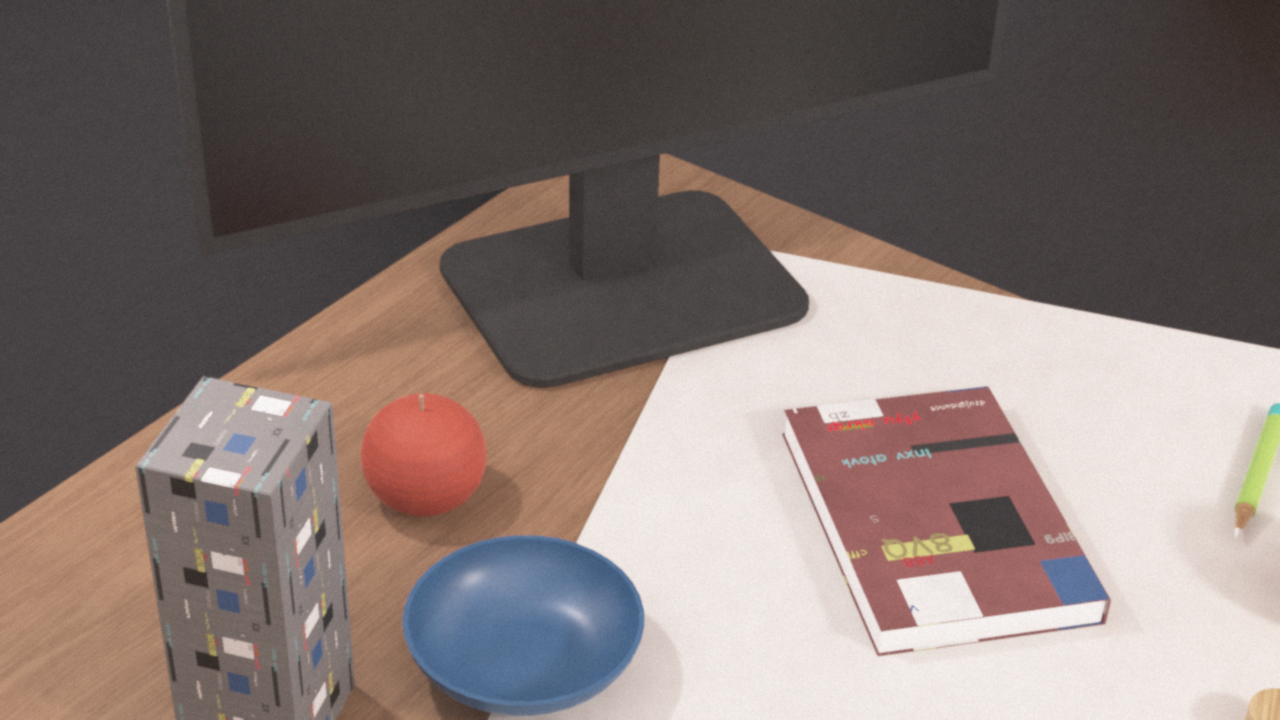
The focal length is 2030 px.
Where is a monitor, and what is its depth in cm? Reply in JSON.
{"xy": [542, 109], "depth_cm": 128.2}
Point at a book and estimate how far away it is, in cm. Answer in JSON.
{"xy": [941, 521], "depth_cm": 118.8}
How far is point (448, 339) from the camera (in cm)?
135.2
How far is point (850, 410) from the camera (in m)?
1.268
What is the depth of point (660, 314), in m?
1.362
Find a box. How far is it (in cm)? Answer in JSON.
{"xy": [249, 555], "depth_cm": 95.5}
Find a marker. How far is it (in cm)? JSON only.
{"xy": [1258, 469], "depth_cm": 124.5}
